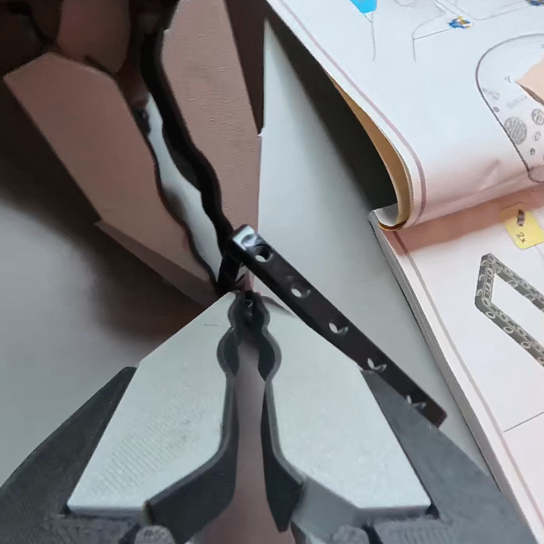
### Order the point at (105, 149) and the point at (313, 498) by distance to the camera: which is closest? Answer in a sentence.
When the point at (105, 149) and the point at (313, 498) are compared by distance to the camera, the closer is the point at (313, 498).

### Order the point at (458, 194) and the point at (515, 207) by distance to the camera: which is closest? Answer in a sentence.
When the point at (458, 194) and the point at (515, 207) are compared by distance to the camera, the closer is the point at (458, 194).

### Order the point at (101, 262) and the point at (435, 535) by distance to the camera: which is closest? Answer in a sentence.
When the point at (101, 262) and the point at (435, 535) are compared by distance to the camera, the closer is the point at (435, 535).

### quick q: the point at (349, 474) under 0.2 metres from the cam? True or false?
true

